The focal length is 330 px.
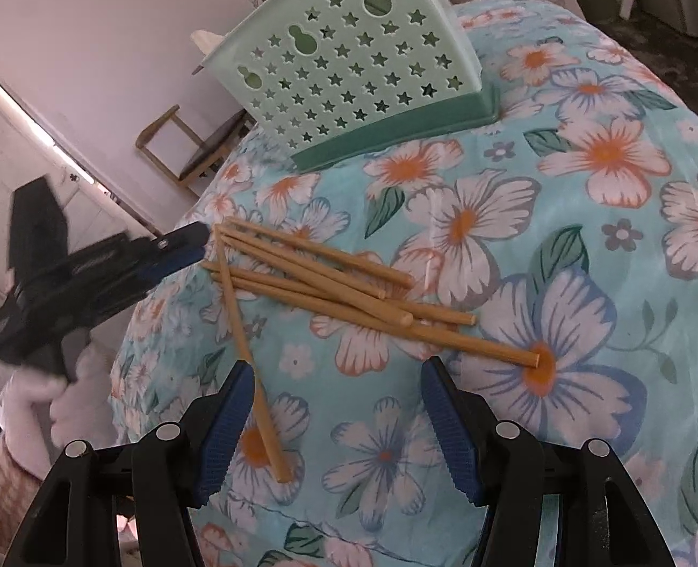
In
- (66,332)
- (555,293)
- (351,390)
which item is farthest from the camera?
(66,332)

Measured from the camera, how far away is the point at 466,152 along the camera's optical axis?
0.567ft

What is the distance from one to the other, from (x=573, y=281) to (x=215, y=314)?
0.22 m

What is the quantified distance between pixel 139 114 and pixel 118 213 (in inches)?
22.35

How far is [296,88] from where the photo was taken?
21.6cm

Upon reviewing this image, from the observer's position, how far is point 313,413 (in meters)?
0.14

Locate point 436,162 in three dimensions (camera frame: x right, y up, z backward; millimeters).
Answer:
(53, 72, -184)

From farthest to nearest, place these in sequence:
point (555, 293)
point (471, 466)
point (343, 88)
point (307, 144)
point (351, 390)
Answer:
point (307, 144) → point (343, 88) → point (351, 390) → point (555, 293) → point (471, 466)

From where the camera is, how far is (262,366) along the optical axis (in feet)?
0.55

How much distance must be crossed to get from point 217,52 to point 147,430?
11.94 inches

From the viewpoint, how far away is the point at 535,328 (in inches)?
3.94

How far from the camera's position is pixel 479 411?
82 mm

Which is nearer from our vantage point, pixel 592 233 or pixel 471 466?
pixel 471 466

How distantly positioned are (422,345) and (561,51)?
248 millimetres

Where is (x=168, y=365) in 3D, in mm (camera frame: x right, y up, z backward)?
(-145, -66, -232)

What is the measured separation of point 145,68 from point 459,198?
2.01 meters

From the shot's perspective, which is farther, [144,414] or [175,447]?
[144,414]

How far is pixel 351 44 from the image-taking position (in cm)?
17.2

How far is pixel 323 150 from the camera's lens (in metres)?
0.26

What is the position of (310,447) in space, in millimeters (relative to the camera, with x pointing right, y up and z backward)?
(-16, -69, -126)

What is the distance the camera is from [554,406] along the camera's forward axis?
8.2 cm

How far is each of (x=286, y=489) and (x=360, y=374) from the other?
62 mm

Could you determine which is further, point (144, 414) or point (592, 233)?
point (144, 414)
